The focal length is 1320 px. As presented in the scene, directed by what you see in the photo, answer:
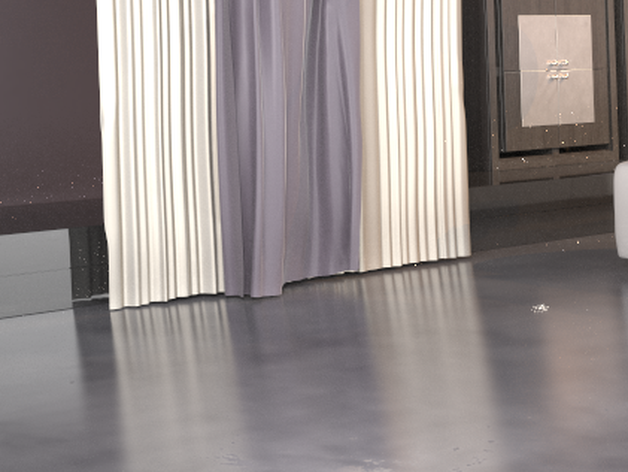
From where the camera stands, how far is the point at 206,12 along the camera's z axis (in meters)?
5.04

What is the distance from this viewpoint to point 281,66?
16.6 ft

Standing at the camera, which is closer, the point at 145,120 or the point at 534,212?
the point at 145,120

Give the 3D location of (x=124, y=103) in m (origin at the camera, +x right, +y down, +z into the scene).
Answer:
(-0.70, -0.49, 4.87)

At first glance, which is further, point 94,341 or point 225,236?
point 225,236

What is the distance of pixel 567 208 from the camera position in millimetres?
6726

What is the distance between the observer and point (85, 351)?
4.18 meters

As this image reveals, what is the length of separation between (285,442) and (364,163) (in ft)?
8.65

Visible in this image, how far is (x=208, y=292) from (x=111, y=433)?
1955mm

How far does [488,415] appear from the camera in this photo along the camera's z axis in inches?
132

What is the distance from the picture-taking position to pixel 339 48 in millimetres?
5337

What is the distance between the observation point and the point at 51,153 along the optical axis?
19.6ft

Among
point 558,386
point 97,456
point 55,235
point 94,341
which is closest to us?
point 97,456

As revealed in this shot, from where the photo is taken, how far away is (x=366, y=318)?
4660 mm

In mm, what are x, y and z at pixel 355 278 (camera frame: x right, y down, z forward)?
(170, 171, 5573)

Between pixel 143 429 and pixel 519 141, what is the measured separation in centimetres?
448

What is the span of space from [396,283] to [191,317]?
103cm

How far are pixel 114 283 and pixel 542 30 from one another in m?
3.48

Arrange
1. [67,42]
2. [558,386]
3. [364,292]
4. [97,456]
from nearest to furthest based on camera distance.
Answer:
[97,456]
[558,386]
[364,292]
[67,42]

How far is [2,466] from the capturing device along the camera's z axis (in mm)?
2964

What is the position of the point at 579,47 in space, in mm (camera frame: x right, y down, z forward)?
(1519, -1082, 7619)

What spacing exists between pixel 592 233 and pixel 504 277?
1.47 m
